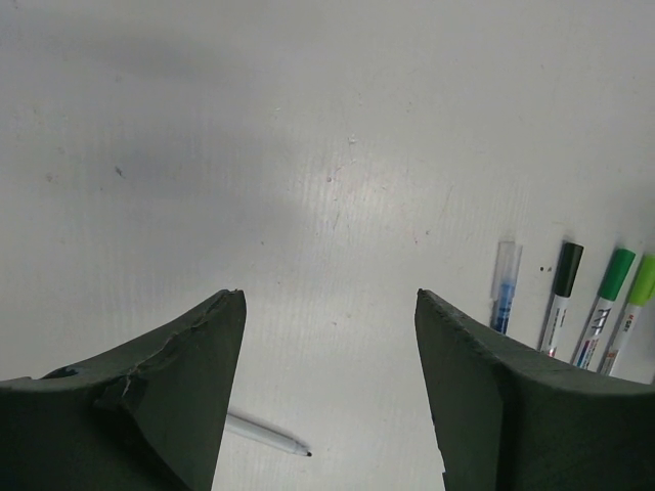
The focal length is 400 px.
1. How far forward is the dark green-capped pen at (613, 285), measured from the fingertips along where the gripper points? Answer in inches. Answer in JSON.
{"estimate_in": 3.9}
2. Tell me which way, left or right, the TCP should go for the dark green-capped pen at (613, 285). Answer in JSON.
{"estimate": "right"}
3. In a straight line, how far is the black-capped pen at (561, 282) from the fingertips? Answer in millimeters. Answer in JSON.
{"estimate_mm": 235}
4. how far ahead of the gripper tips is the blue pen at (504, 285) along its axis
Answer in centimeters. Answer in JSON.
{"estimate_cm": 8.8}
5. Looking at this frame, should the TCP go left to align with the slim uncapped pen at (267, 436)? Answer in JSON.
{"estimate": true}
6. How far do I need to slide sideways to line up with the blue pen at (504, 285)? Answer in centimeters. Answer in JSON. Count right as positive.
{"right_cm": 12.8}
